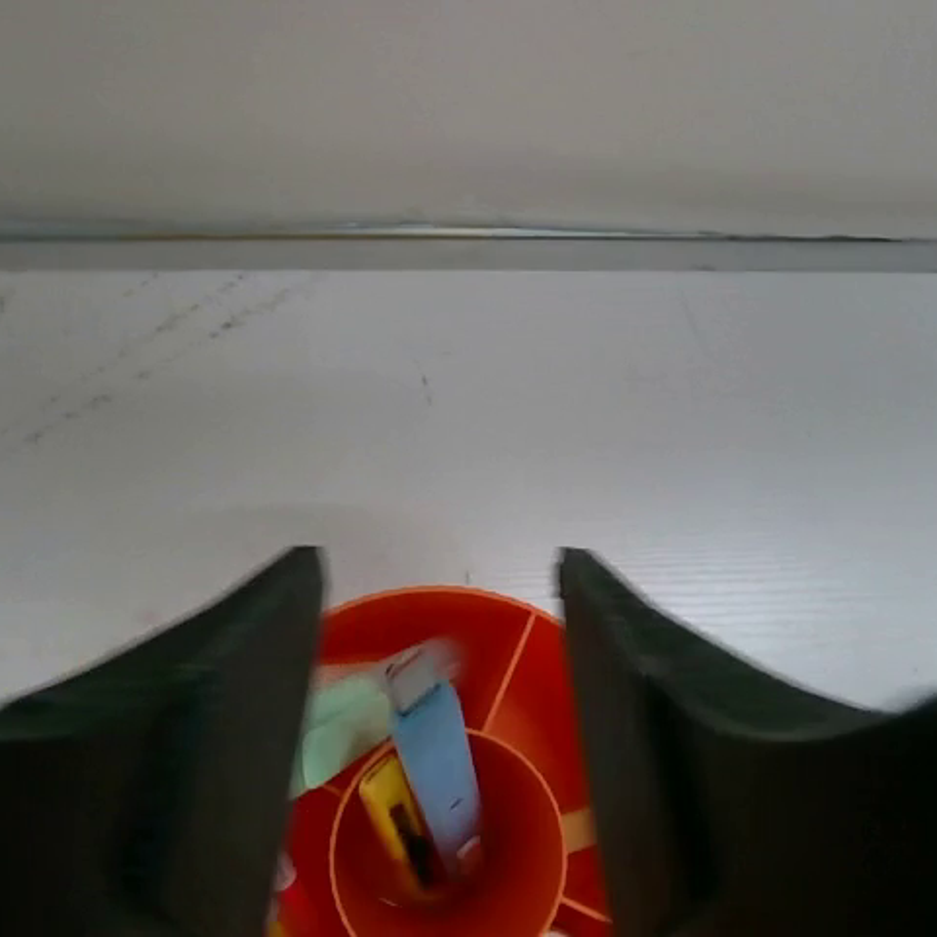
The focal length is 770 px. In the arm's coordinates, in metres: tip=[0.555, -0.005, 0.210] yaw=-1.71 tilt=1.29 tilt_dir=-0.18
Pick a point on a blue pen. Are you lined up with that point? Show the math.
Blue pen: pixel (436, 752)
Going straight down, the gripper lands at: (404, 652)
Error right in the picture ≈ 0.006 m
Error up in the picture ≈ -0.031 m
Picture right, in the arm's axes = (cos(yaw), sin(yaw)) = (cos(-1.71), sin(-1.71)) = (-0.139, -0.990)
Picture up, in the arm's axes = (-sin(yaw), cos(yaw)) = (0.990, -0.139)
Move = error right × picture right + error up × picture up = 0.006 × (-0.139, -0.990) + (-0.031) × (0.990, -0.139) = (-0.032, -0.002) m
New position = tip + move = (0.555, -0.005) + (-0.032, -0.002) = (0.523, -0.007) m
Distance to move = √((-0.032)² + (-0.002)²) = 0.032 m
Lined up (within 0.02 m)? 0.032 ≥ 0.02, so no
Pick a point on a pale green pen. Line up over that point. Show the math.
Pale green pen: pixel (342, 719)
Going straight down, the gripper lands at: (404, 652)
Error right in the picture ≈ -0.018 m
Error up in the picture ≈ -0.023 m
Picture right, in the arm's axes = (cos(yaw), sin(yaw)) = (cos(-1.71), sin(-1.71)) = (-0.139, -0.990)
Picture up, in the arm's axes = (-sin(yaw), cos(yaw)) = (0.990, -0.139)
Move = error right × picture right + error up × picture up = -0.018 × (-0.139, -0.990) + (-0.023) × (0.990, -0.139) = (-0.020, 0.021) m
New position = tip + move = (0.555, -0.005) + (-0.020, 0.021) = (0.535, 0.016) m
Distance to move = √((-0.020)² + 0.021²) = 0.029 m
Lined up already (within 0.02 m)? 0.029 ≥ 0.02, so no
